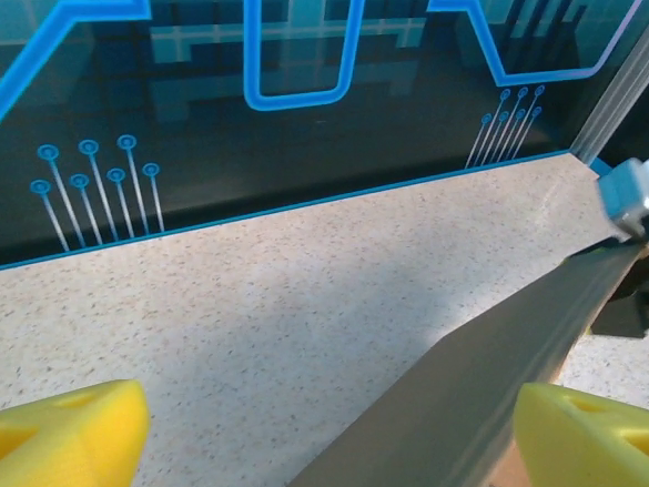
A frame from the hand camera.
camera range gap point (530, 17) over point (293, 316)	0.092m
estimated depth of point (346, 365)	0.445m
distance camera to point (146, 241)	0.524m
